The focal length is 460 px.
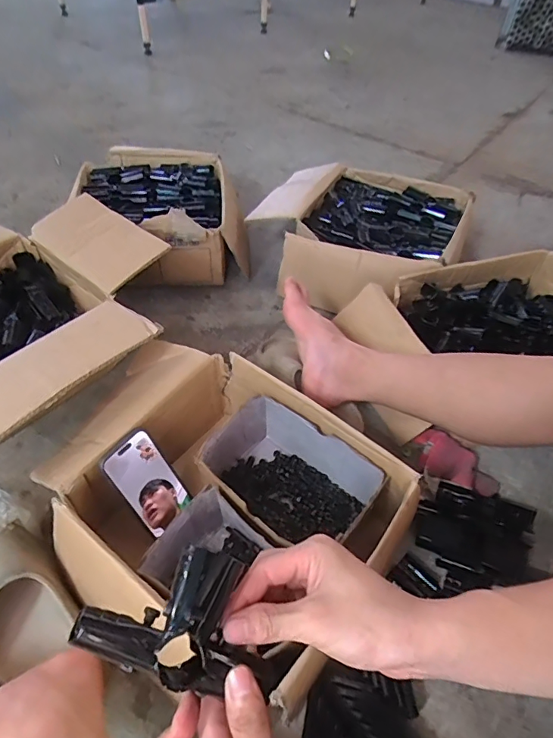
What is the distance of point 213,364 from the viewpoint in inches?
26.23

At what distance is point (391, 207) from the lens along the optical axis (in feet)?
3.413

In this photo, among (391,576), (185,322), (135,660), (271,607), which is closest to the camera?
(135,660)

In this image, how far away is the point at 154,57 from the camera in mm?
2079

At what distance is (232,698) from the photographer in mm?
279

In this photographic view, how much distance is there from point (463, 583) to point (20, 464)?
0.643 metres

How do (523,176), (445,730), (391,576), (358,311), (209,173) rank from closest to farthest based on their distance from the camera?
(445,730), (391,576), (358,311), (209,173), (523,176)

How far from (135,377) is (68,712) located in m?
0.398

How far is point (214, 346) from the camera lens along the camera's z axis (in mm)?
869

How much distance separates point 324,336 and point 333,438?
17.7 centimetres

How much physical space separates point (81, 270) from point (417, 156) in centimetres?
117.2

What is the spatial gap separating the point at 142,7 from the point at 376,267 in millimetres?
2001

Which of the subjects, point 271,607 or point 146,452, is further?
point 146,452

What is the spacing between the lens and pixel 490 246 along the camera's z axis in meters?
1.230

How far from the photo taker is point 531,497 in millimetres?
686

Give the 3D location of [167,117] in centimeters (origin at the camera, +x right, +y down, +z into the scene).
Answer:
(-37.3, -85.9, 158.0)

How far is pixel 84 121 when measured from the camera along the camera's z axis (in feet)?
4.842

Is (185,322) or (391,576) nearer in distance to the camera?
(391,576)

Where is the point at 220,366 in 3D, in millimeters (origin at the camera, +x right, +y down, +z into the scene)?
(-82, -4, 675)

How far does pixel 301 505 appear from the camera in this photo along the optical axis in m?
0.640

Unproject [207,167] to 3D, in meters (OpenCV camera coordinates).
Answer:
(-0.167, -0.491, 1.131)

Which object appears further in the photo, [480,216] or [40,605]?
[480,216]

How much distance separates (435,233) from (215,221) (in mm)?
461
